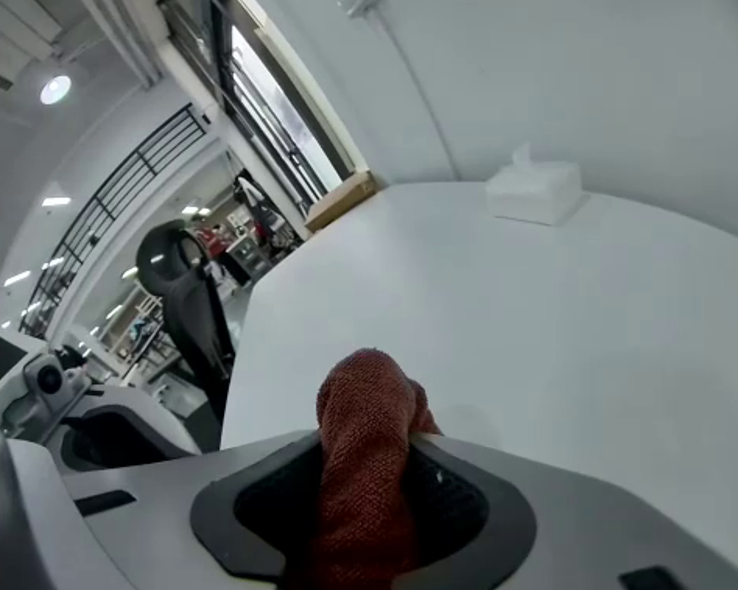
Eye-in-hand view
pixel 260,154 distance to camera = 337 centimetres
nearer of pixel 293,310 and pixel 323,207 = pixel 293,310
est. distance pixel 253,246 to pixel 271,368 = 396 centimetres
camera depth of pixel 354,217 = 72 centimetres
camera-to-pixel 253,246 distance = 371 centimetres
pixel 354,217 / pixel 260,154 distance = 375 centimetres
measured depth of pixel 243,117 = 247 centimetres
